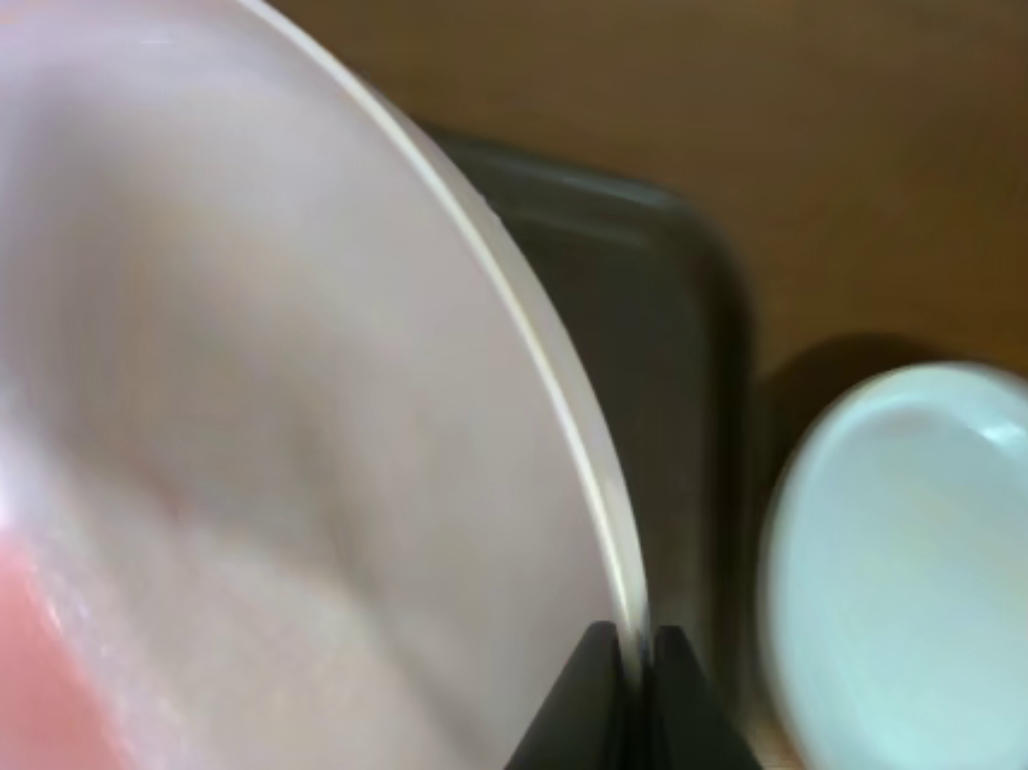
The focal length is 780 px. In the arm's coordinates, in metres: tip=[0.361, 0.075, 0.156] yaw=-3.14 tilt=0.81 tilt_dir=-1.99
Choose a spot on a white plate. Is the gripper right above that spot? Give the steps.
White plate: at (964, 607)
Spot straight below the gripper: (426, 629)
Error right in the picture ≈ 0.214 m
Error up in the picture ≈ 0.008 m
Picture right, in the arm's axes = (cos(yaw), sin(yaw)) = (cos(-3.14), sin(-3.14)) = (-1.000, -0.002)
Picture up, in the arm's axes = (-sin(yaw), cos(yaw)) = (0.002, -1.000)
Move = error right · picture right + error up · picture up = 0.214 · (-1.000, -0.002) + 0.008 · (0.002, -1.000) = (-0.214, -0.008) m
Goal = tip + move = (0.361, 0.075) + (-0.214, -0.008) = (0.147, 0.067) m
Length of the move = √((-0.214)² + (-0.008)²) = 0.214 m
Lined up (within 0.02 m)? 0.214 ≥ 0.02, so no
